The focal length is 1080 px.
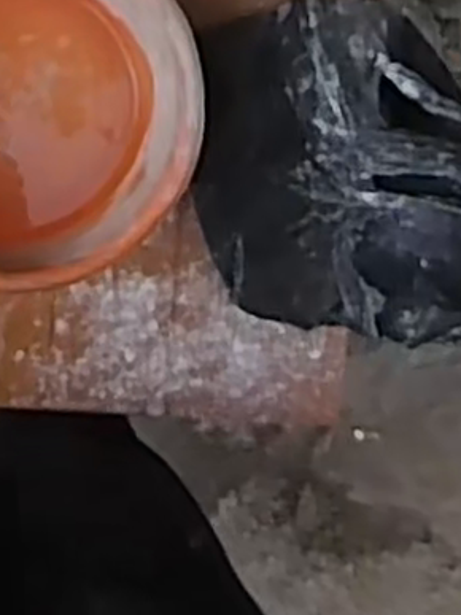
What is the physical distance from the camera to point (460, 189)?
0.808 metres

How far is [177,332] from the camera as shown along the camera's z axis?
1.008 metres

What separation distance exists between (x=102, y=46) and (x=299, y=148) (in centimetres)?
18.9

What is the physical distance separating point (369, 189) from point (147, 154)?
176 mm

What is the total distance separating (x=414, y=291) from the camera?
2.932ft

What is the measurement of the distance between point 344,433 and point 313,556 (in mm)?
174

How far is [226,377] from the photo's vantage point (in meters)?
1.024

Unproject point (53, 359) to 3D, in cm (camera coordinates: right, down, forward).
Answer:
(-16.3, 4.8, 98.6)

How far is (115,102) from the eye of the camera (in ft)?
3.005

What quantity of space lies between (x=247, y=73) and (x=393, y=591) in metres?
0.950

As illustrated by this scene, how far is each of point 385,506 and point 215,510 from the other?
24.4 cm

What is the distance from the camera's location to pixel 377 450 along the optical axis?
1.570 metres

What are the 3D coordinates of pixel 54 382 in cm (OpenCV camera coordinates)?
(-16.2, 6.9, 99.0)

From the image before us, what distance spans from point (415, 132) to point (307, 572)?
2.985 feet

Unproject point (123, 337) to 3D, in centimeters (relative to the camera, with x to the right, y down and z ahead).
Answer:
(-10.0, 2.8, 99.7)

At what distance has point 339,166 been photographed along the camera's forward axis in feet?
2.786

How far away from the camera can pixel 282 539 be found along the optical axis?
1.536m

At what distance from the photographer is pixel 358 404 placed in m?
1.567
